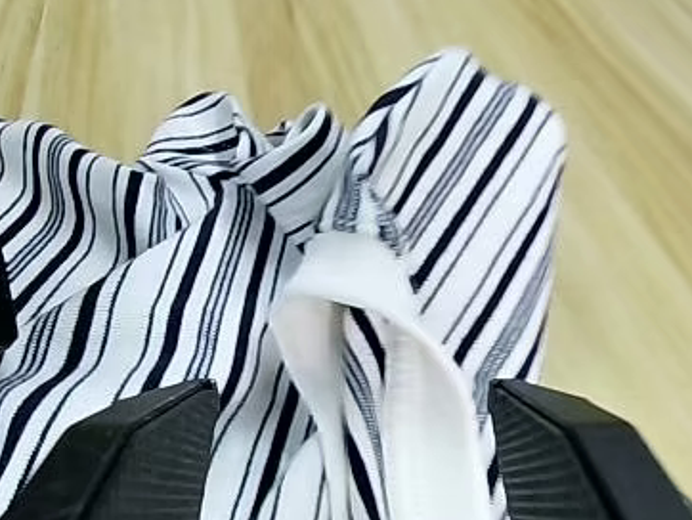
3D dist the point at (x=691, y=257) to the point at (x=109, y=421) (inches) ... 9
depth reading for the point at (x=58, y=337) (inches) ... 6
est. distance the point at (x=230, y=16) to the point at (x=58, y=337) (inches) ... 9
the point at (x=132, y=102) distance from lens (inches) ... 10
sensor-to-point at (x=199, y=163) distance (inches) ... 8
